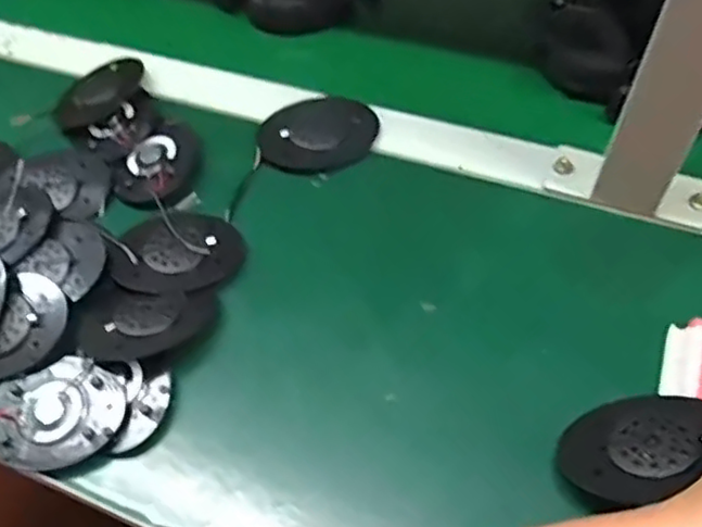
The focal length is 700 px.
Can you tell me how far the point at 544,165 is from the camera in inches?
19.75

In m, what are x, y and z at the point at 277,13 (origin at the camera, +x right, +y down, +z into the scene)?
(-0.065, -0.205, 0.607)

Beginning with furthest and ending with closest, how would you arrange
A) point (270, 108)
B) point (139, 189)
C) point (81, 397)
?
point (270, 108) → point (139, 189) → point (81, 397)

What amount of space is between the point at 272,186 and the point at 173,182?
7.0cm

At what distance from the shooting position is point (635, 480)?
34.4 cm

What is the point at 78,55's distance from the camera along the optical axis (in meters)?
0.58

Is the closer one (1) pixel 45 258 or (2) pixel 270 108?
(1) pixel 45 258

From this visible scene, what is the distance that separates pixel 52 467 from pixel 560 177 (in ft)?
1.22

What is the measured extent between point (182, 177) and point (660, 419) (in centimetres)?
33.5

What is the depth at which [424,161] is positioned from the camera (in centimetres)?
50.8

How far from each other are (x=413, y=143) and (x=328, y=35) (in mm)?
150

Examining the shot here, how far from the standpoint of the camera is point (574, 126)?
545 millimetres

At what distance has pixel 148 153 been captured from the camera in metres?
0.51

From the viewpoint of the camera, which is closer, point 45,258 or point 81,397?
point 81,397

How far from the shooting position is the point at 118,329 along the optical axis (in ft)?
1.33

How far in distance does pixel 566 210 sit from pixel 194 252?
242mm

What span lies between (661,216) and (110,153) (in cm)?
37.9

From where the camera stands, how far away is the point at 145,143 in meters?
0.51

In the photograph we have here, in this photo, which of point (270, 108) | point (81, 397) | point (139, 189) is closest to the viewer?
point (81, 397)

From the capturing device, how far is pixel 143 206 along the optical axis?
1.544 feet

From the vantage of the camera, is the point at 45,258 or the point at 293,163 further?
the point at 293,163

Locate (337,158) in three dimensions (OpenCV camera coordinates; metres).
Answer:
(-0.012, -0.073, 0.508)

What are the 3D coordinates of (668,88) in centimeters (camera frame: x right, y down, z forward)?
(24.1, -13.1, 58.8)
